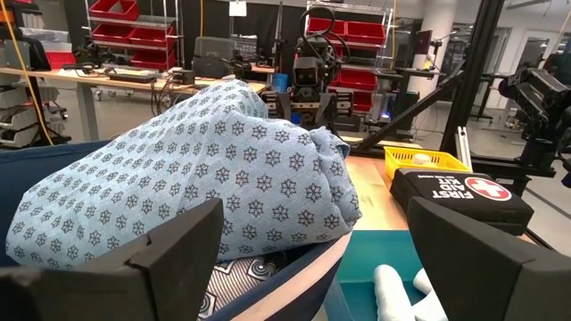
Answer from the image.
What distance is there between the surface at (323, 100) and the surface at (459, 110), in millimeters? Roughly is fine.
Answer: Measured in 3D, the distance from the surface at (323, 100) to the surface at (459, 110) is 377 mm.
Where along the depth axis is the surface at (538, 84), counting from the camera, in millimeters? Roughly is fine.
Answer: The image puts the surface at (538, 84) at a depth of 750 mm.
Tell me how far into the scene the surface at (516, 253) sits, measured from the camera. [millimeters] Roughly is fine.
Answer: Relative to the camera, the surface at (516, 253) sits at a depth of 64 mm.
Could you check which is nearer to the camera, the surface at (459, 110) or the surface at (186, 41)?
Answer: Of the two, the surface at (459, 110) and the surface at (186, 41), the one nearest the camera is the surface at (459, 110).
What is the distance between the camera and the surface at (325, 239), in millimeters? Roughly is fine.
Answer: The surface at (325, 239) appears at a camera distance of 173 mm.
